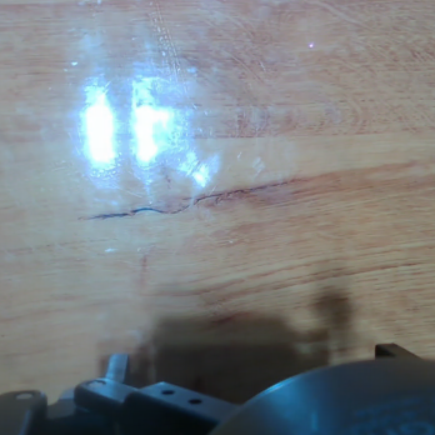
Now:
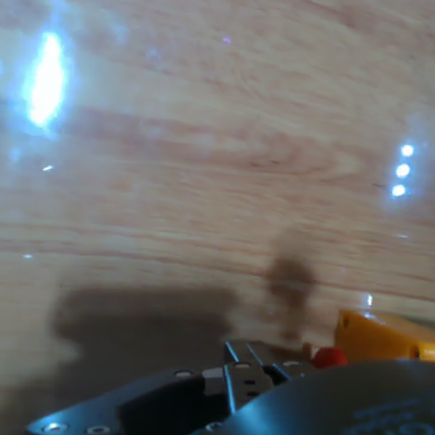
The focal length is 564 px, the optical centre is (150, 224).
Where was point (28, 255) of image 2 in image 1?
[312, 284]
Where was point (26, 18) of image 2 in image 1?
[272, 126]
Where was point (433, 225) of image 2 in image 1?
out of view
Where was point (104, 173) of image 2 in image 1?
[350, 213]
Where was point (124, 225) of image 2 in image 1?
[374, 246]
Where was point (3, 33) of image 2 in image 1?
[260, 141]
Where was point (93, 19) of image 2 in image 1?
[315, 113]
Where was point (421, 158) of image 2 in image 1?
out of view
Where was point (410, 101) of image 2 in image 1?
out of view
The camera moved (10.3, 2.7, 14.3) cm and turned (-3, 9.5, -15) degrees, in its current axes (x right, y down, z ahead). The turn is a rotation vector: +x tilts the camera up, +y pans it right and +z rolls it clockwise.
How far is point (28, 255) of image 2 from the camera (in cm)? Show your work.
Match in image 1: (312, 284)
Lens distortion: small
Corrected for the turn = (312, 284) rotated by (3, -9.5, 15) degrees = (199, 280)
Parallax in x = 199 − 28 = 171 px
Pixels from centre = 199 − 150 = 49 px
Depth = (focal length × move right − pixels from centre × move ahead) / parallax = (564 × 10.3 − 49 × 14.3) / 171 = (5809.2 − 700.7) / 171 = 5108.5 / 171 = 29.9 cm
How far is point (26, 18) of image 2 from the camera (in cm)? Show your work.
Match in image 1: (272, 126)
Lens distortion: small
Corrected for the turn = (272, 126) rotated by (3, -9.5, 15) degrees = (203, 121)
Parallax in x = 203 − 26 = 177 px
Pixels from centre = 203 − 150 = 53 px
Depth = (focal length × move right − pixels from centre × move ahead) / parallax = (564 × 10.3 − 53 × 14.3) / 177 = (5809.2 − 757.9) / 177 = 5051.3 / 177 = 28.5 cm
